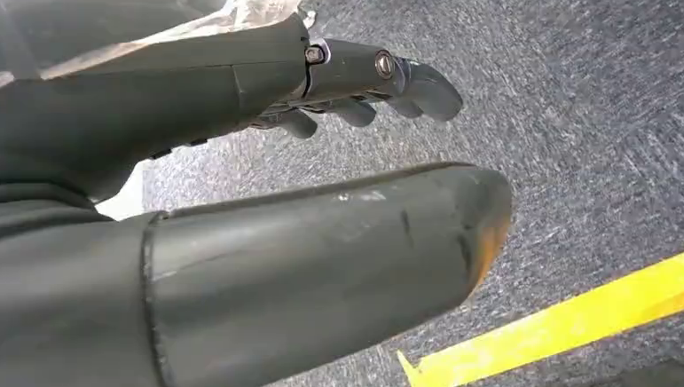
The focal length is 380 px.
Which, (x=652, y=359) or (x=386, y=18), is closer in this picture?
(x=652, y=359)

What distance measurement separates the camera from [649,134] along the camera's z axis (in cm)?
52.1

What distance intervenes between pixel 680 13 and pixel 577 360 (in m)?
0.52

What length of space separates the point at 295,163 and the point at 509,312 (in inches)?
25.19

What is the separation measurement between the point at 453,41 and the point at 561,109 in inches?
10.99

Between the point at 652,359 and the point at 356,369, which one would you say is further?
the point at 356,369

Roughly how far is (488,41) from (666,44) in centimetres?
28.5

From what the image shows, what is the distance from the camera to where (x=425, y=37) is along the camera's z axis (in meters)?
0.84

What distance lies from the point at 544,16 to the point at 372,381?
0.75 m

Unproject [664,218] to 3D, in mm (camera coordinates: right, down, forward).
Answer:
(436, 34, 486)

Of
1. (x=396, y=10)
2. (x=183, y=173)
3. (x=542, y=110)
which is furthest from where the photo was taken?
(x=183, y=173)

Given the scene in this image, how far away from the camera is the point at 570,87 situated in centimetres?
60.9

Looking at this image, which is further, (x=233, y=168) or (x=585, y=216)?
(x=233, y=168)

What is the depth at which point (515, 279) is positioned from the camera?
59.5cm

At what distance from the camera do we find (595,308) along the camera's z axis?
1.689 feet

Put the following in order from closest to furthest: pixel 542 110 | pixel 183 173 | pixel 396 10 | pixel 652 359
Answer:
pixel 652 359 < pixel 542 110 < pixel 396 10 < pixel 183 173

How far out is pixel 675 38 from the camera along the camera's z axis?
1.729 feet

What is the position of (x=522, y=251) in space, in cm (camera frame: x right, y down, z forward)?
(29.3, 9.4, 59.8)

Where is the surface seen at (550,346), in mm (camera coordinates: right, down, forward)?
(310, 228, 541)

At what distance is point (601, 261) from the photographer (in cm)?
52.3

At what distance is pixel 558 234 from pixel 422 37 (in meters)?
0.51

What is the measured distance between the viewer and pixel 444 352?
64.4cm

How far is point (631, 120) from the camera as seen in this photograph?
0.54 m
